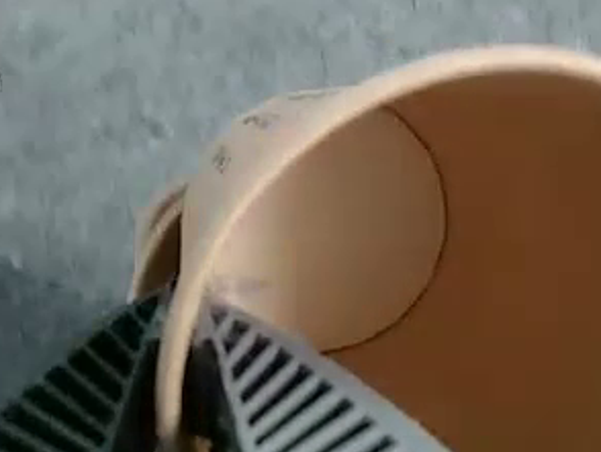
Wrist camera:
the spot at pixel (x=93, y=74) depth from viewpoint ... 0.406 metres
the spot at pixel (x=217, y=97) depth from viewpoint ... 0.407 metres
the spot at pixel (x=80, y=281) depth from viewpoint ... 0.364 metres
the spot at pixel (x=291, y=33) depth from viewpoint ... 0.426 metres
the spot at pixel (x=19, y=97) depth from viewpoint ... 0.398 metres
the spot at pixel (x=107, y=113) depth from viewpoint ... 0.398 metres
